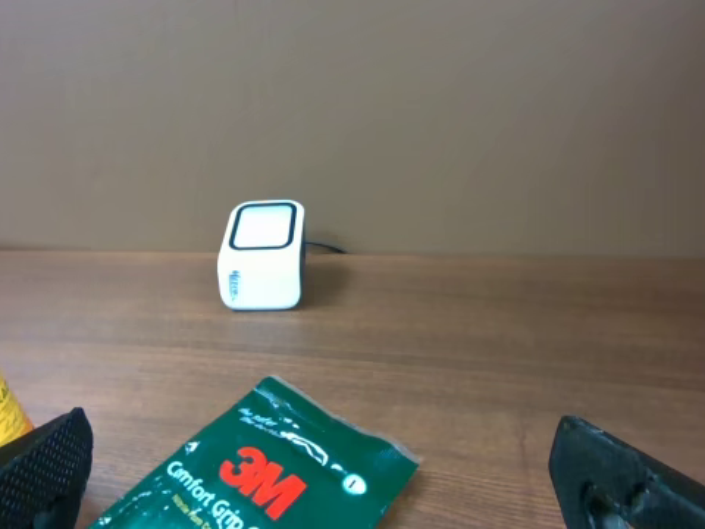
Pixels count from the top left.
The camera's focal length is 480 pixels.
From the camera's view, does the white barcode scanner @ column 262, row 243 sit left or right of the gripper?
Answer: left
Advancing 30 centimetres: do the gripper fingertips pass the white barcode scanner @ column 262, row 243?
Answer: No.
